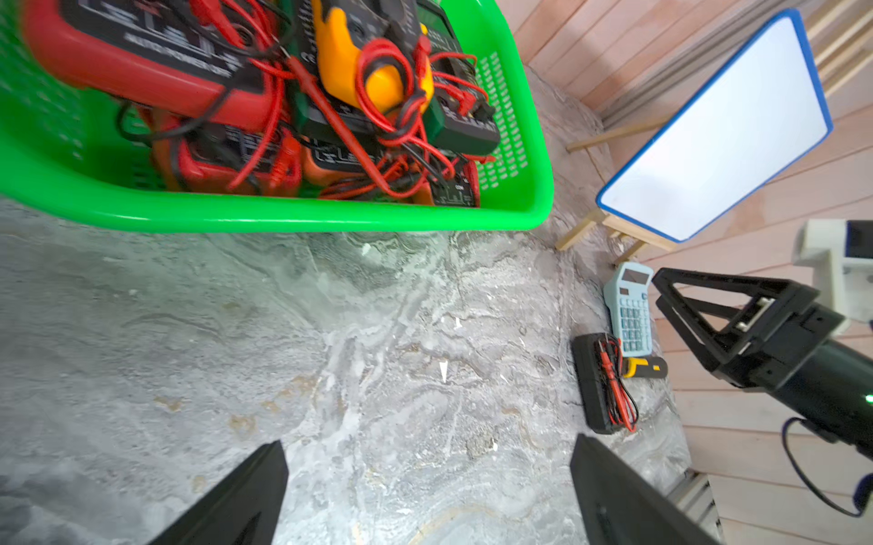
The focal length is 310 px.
Which item is closer to the fingertips of the robot's gripper, the yellow multimeter at (350, 23) or the black multimeter at (468, 133)?
the yellow multimeter
relative to the basket at (71, 176), is the yellow multimeter at (350, 23) left or right in the picture?
right
Which horizontal direction does the red multimeter at (198, 161) take toward the yellow multimeter at (350, 23) in this image, right or left?
right
Seen from the camera, does the red multimeter at (198, 161) appear closer or farther than the black multimeter at (468, 133)?
closer
Okay, so there's the black multimeter at (468, 133). Is the basket at (71, 176) farther from the camera than that, or closer?
closer
Which direction in the image, down or up, should the basket at (71, 176) be moved toward the yellow multimeter at (350, 23)?
up
which way does the yellow multimeter at (350, 23) move in the image to get to the red multimeter at (198, 161), up or down?
down
